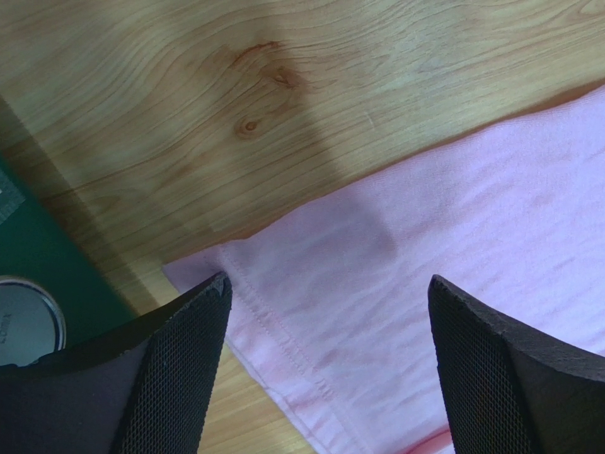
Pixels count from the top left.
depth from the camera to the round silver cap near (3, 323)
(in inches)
3.9 in
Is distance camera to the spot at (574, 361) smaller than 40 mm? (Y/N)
N
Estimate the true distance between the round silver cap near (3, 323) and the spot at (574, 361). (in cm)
12.1 cm
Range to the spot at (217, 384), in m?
0.194 m
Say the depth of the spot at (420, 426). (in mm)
249 mm
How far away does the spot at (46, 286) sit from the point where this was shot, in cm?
11.2 cm
